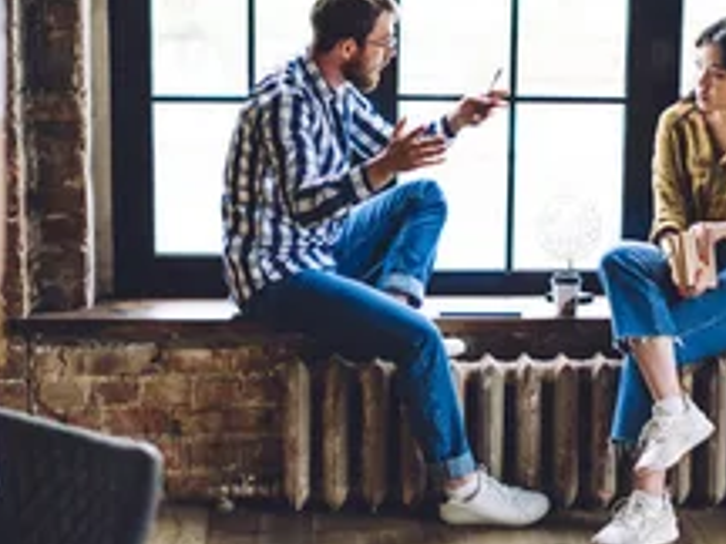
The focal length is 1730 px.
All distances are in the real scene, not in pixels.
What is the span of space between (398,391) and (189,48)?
3.56 feet

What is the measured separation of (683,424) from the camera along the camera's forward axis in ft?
14.0

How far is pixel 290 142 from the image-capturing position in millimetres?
4197

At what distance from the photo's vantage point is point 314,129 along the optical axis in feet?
13.9

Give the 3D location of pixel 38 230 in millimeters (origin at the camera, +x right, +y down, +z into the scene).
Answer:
(-843, -110, 4551)

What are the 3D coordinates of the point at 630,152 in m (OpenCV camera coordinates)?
(0.74, -0.33, 4.74)

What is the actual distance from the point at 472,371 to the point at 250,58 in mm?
1033

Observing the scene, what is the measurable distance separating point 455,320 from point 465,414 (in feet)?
0.81

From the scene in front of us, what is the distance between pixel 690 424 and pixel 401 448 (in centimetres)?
74

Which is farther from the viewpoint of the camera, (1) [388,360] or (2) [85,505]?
(1) [388,360]

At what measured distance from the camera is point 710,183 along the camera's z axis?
441cm

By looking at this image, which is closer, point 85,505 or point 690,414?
point 85,505

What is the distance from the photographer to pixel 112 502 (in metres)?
1.77

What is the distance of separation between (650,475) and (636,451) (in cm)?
22

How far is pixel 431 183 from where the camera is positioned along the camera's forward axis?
4510 millimetres

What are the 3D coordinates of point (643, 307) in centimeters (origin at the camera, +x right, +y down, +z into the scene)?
(70, 9, 428)

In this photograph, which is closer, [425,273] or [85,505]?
[85,505]

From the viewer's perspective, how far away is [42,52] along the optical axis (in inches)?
176

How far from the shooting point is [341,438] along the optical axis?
4.45 m

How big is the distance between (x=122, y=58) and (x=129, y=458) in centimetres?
299

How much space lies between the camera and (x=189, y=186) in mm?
4749
